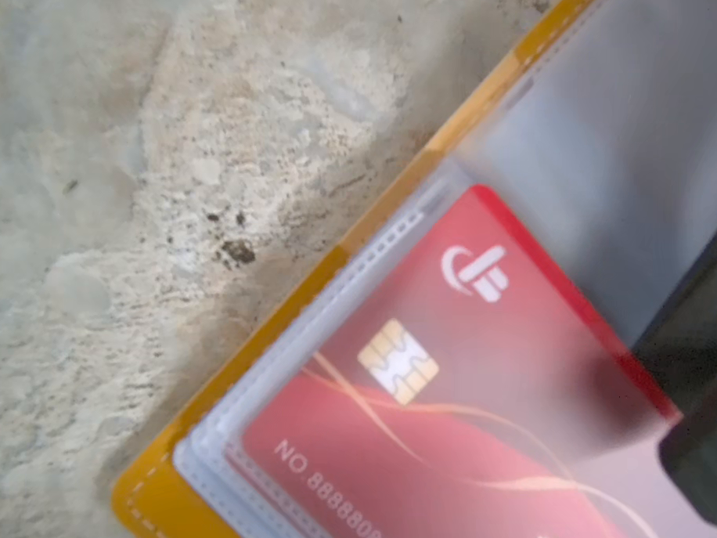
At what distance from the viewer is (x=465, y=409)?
0.081 metres

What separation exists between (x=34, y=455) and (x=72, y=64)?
2.54 inches

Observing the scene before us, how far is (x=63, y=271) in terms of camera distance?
9.4 cm

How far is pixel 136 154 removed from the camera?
0.335 ft

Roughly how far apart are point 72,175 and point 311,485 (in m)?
0.066

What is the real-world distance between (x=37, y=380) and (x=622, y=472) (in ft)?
0.327

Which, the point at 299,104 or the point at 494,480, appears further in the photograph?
the point at 299,104

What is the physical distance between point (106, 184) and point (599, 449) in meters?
0.096

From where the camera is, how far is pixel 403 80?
0.390ft

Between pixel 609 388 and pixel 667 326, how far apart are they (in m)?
0.013

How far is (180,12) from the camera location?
0.362 feet

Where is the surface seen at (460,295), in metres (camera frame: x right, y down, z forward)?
(0.016, 0.005, 0.084)

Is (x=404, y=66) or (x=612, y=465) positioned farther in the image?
(x=404, y=66)

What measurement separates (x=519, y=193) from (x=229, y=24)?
0.209 ft

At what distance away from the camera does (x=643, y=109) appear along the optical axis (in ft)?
0.367

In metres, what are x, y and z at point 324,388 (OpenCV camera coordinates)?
(-0.005, 0.018, 0.081)

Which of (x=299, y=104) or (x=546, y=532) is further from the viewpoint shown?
(x=299, y=104)

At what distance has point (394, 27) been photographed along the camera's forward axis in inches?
4.78

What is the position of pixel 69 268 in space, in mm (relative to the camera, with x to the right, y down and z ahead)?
(-50, 1, 95)

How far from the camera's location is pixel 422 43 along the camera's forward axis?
0.122 m

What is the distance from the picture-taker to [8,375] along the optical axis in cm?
8.8
